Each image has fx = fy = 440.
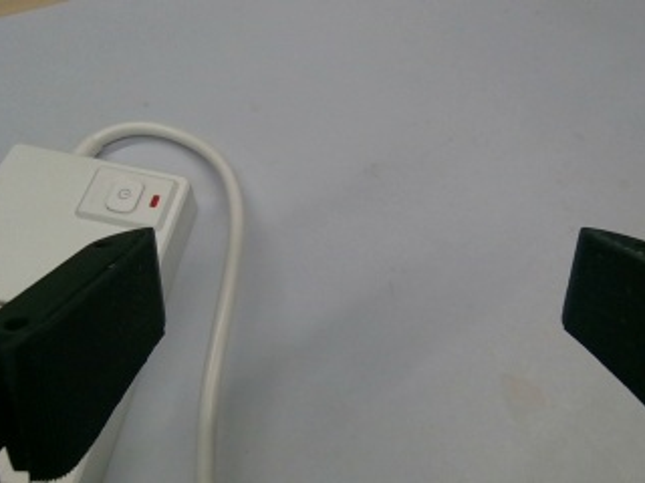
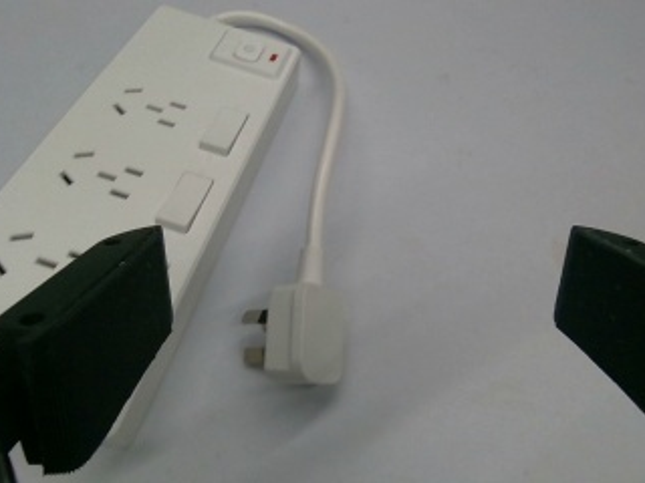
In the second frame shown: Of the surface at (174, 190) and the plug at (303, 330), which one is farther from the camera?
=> the surface at (174, 190)
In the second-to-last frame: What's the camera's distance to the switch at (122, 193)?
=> approximately 201mm
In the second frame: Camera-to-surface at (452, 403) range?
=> approximately 184mm
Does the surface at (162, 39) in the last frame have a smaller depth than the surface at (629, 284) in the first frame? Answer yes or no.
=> no
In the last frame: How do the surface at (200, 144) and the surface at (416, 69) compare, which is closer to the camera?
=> the surface at (200, 144)
